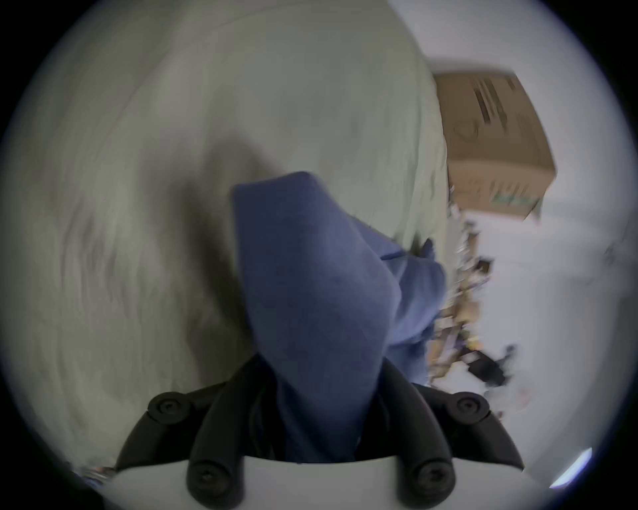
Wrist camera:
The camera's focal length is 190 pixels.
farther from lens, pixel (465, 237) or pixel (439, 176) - Pixel (465, 237)
